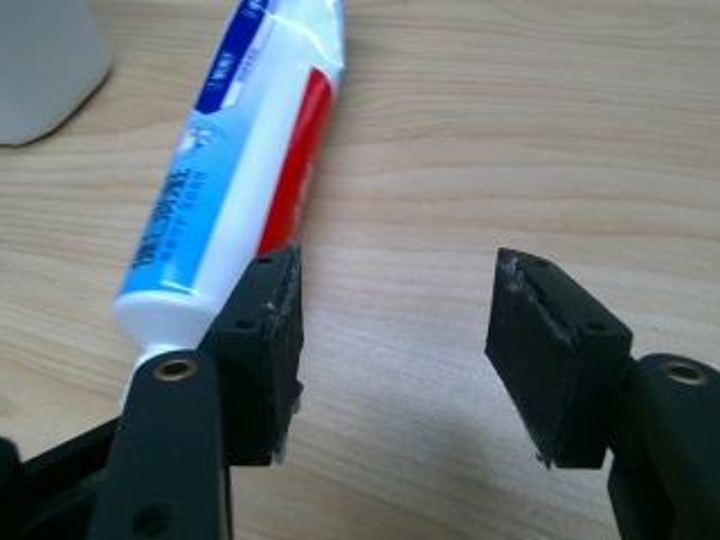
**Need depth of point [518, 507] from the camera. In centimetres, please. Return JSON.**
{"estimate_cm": 11.7}

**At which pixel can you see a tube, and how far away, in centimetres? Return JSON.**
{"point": [239, 158], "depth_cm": 13.8}

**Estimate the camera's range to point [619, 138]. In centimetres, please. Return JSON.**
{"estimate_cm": 18.4}

